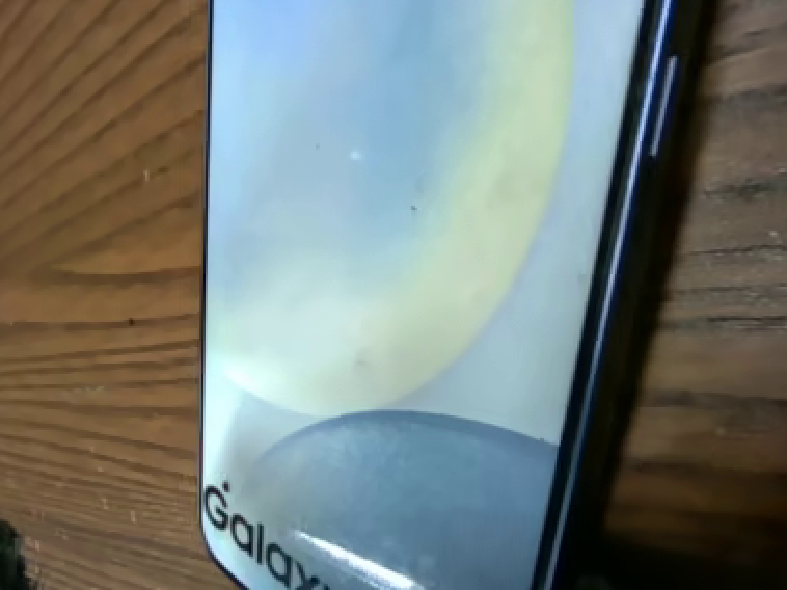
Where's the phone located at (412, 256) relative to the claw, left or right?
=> right
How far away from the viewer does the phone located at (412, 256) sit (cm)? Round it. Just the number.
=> 9
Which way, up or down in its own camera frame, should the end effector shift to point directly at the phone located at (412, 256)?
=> up
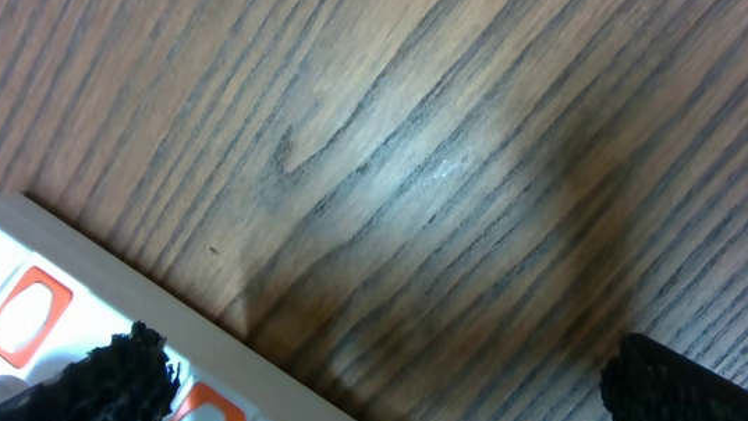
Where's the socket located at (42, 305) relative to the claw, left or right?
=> left
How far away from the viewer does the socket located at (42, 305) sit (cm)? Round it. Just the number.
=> 11
